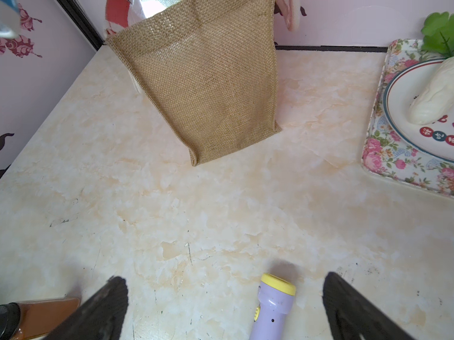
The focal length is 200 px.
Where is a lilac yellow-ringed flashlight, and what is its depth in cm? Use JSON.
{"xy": [271, 310], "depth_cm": 25.3}
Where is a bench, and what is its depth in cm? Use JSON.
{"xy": [162, 217], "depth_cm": 38.3}
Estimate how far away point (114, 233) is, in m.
0.392
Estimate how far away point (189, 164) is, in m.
0.418
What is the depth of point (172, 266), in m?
0.341
